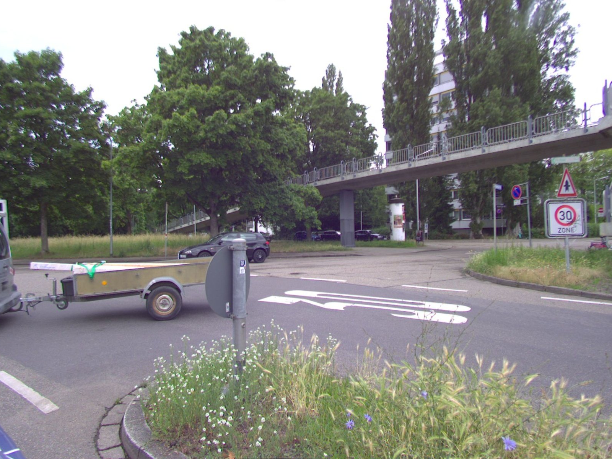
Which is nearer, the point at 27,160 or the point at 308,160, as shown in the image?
the point at 27,160

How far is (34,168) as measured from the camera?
830 inches

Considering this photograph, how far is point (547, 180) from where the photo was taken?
143 feet

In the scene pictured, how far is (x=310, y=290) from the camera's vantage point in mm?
8940

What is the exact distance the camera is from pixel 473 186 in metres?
40.4

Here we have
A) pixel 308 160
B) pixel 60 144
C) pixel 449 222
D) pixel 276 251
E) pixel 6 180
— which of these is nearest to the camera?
pixel 276 251

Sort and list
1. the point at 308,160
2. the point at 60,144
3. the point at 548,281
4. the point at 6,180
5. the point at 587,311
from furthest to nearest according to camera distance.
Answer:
1. the point at 308,160
2. the point at 60,144
3. the point at 6,180
4. the point at 548,281
5. the point at 587,311

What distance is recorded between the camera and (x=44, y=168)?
21.4m

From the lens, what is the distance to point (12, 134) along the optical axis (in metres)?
19.2

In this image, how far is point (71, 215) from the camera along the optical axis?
74.8 feet

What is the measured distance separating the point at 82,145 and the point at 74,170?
6.72 ft

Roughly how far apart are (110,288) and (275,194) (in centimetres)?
1840

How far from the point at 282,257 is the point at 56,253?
48.9 feet

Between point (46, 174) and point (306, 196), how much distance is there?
52.6ft

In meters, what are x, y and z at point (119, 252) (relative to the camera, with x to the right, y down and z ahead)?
(-12.39, 1.50, 24.61)

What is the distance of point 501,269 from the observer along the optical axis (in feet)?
37.3

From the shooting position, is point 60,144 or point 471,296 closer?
point 471,296

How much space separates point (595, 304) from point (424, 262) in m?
9.83

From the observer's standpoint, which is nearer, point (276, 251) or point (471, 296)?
point (471, 296)

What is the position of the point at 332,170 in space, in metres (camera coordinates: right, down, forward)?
(2.37, -5.29, 35.46)

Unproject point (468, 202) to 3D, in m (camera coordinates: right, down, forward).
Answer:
(18.48, -3.06, 44.85)

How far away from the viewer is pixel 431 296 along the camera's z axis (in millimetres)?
8246

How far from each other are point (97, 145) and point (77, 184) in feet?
11.3
